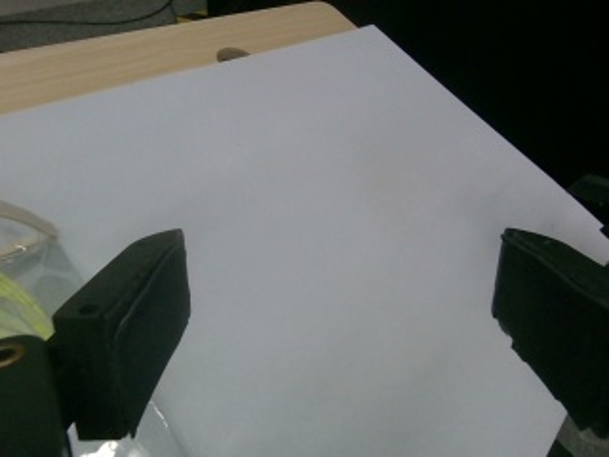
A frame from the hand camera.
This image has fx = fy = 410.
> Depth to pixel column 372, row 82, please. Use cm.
54.7 centimetres from the camera.
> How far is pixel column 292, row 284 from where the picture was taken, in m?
I'd estimate 0.343 metres.
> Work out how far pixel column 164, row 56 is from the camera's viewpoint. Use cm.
48.1 centimetres.
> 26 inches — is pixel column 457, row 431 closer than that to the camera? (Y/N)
Y
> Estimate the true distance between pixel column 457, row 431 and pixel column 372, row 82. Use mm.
Estimated: 420 millimetres.
